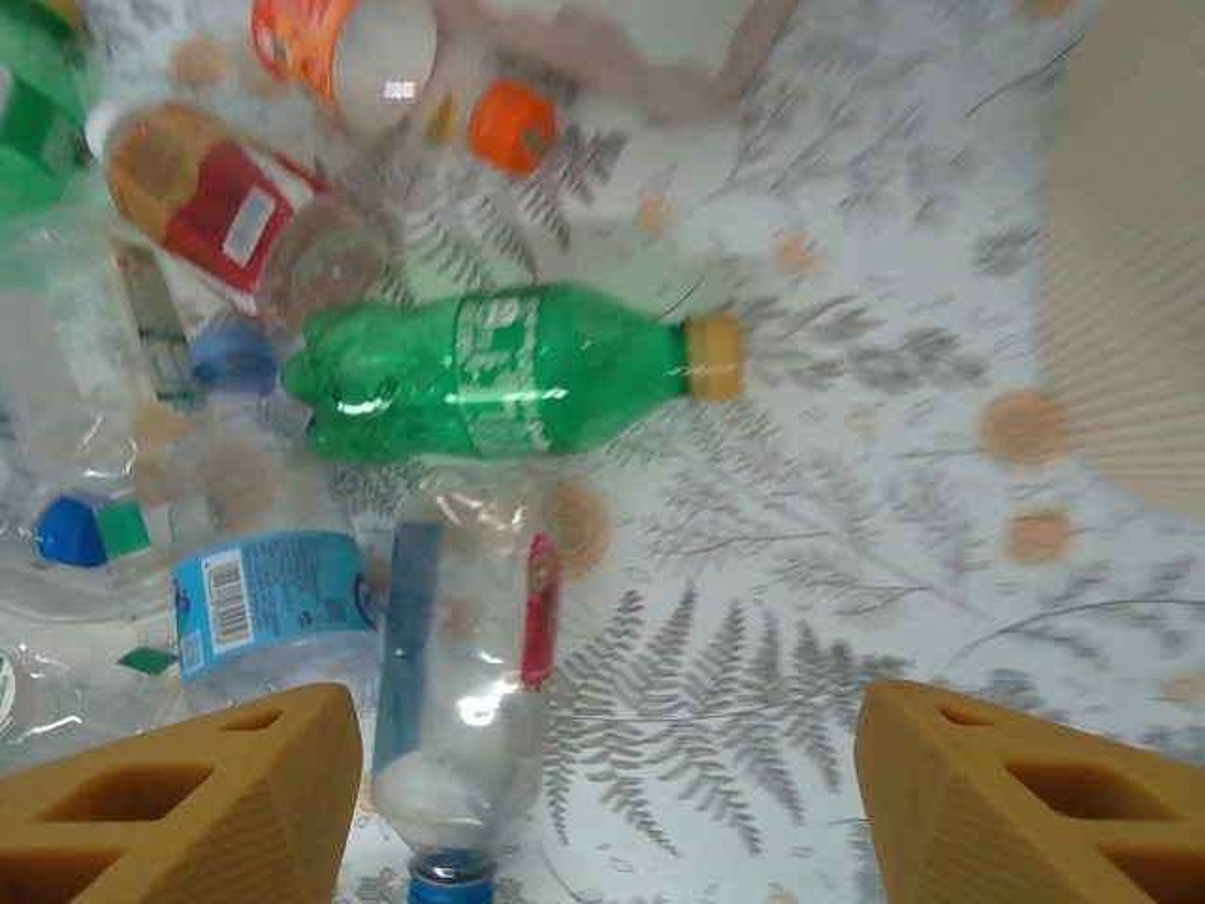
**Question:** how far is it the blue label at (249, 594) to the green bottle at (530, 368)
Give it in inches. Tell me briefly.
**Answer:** The blue label at (249, 594) and the green bottle at (530, 368) are 4.7in apart.

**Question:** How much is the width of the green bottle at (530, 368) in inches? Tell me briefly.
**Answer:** Edge to edge, the green bottle at (530, 368) spans 2.2in.

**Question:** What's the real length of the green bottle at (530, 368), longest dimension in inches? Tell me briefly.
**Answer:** From one end to the other, the green bottle at (530, 368) is roughly 6.3in.

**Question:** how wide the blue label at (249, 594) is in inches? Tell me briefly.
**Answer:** The span of the blue label at (249, 594) from edge to edge is 1.4in.

